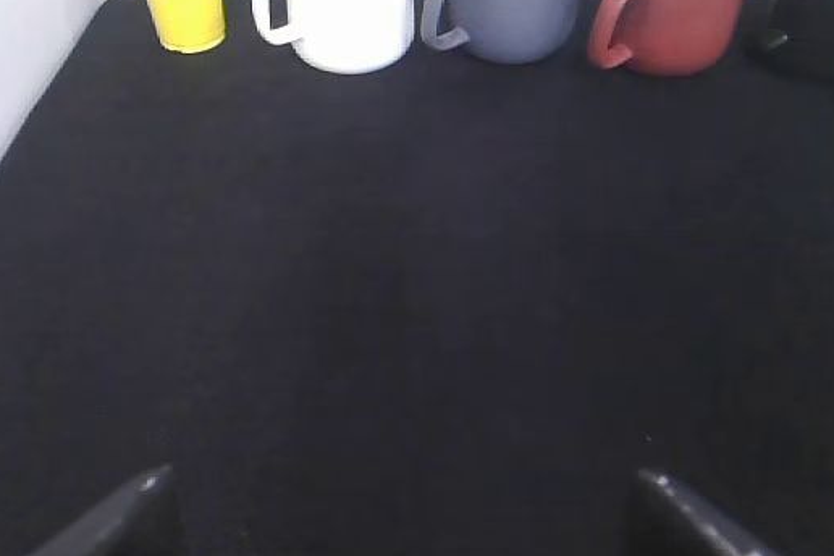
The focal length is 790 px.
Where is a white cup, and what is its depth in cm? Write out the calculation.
Pixel: (349, 0)
Opposite edges: (254, 13), (414, 13)
Size in pixels = 414 - 254 = 160 px
Actual size ~ 10.6 cm
Depth = focal length * actual size / size in pixels = 790 * 10.6 / 160 = 52.3 cm
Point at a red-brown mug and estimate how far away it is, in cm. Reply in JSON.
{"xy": [668, 10], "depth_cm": 48.1}
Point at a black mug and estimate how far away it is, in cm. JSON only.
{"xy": [829, 2], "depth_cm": 47.2}
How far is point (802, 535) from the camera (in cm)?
27.6
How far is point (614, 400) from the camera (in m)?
0.32
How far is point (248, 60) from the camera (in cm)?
53.5
